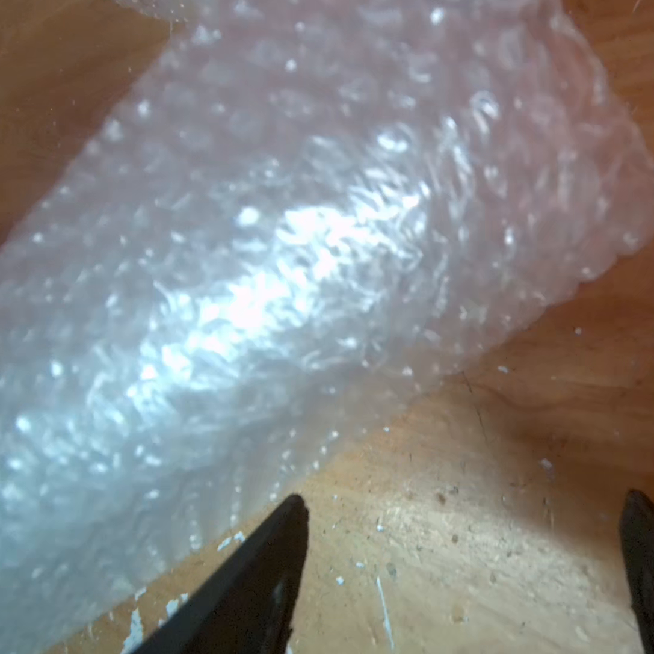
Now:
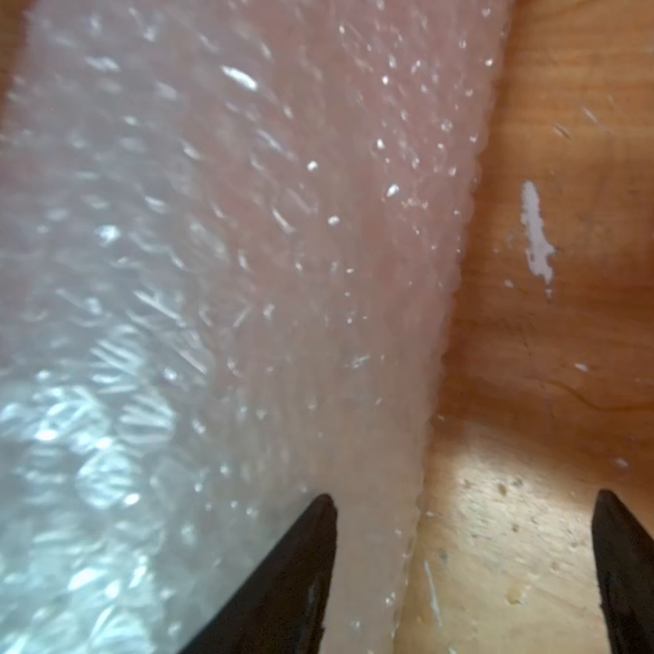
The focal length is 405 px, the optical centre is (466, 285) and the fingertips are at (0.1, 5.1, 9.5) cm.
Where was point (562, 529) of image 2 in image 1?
[497, 537]
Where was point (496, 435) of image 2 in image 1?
[433, 443]
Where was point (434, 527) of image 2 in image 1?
[383, 541]
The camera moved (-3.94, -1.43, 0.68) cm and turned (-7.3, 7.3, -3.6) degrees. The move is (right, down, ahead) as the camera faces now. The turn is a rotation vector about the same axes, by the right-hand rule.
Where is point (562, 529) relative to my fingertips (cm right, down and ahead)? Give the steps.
In image 1: (497, 537)
Lens distortion: small
Corrected for the turn = (497, 537) rotated by (7.3, -7.3, 3.6) degrees = (432, 470)
Parallax in x = 432 − 562 = -130 px
Pixels from centre = 432 − 466 = -34 px
Depth = (focal length × move right − pixels from centre × move ahead) / parallax = (405 × (-3.94) − (-34) × 0.68) / (-130) = (-1595.7 − (-23.12)) / (-130) = -1572.58 / (-130) = 12.1 cm
Right of the camera ≈ 2.9 cm
Down from the camera ≈ 6.8 cm
From the fingertips = (right, down, depth) − fingertips = (2.9, 6.8, 12.1) − (0.1, 5.1, 9.5) = (2.8, 1.7, 2.6) cm
If I closed now, would that point be between the fingertips? no
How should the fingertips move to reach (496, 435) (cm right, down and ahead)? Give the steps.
In image 1: (433, 443)
Lens distortion: small
Corrected for the turn = (433, 443) rotated by (7.3, -7.3, 3.6) degrees = (374, 385)
Parallax in x = 374 − 496 = -122 px
Pixels from centre = 374 − 466 = -92 px
Depth = (focal length × move right − pixels from centre × move ahead) / parallax = (405 × (-3.94) − (-92) × 0.68) / (-122) = (-1595.7 − (-62.56)) / (-122) = -1533.14 / (-122) = 12.6 cm
Right of the camera ≈ 0.9 cm
Down from the camera ≈ 4.4 cm
From the fingertips = (right, down, depth) − fingertips = (0.9, 4.4, 12.6) − (0.1, 5.1, 9.5) = (0.8, -0.7, 3.1) cm
If I closed now, would that point be between the fingertips? no
